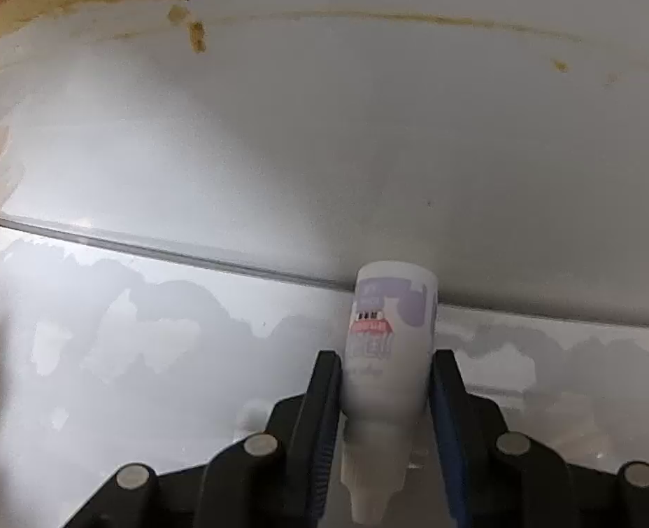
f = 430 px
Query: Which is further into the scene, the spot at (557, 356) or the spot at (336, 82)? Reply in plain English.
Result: The spot at (557, 356) is further away.
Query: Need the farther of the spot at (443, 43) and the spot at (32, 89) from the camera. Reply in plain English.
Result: the spot at (32, 89)
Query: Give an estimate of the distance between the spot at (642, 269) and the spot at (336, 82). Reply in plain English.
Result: I get 9.3 cm.
